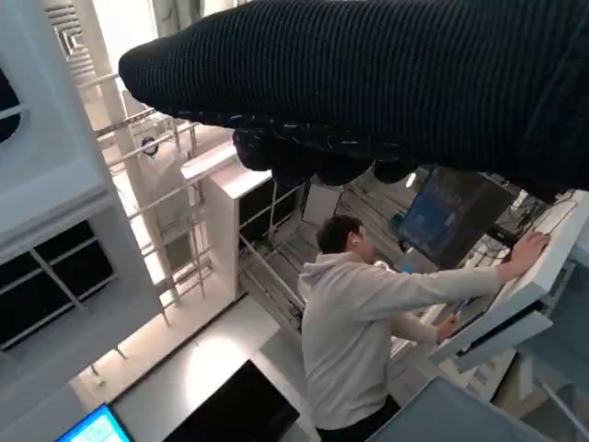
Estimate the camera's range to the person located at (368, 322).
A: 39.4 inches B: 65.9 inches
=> A: 39.4 inches
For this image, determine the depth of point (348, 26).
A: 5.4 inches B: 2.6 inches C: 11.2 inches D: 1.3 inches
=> B: 2.6 inches
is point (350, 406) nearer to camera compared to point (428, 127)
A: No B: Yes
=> A: No
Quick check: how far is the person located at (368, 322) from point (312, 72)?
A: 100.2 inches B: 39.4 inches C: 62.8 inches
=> B: 39.4 inches
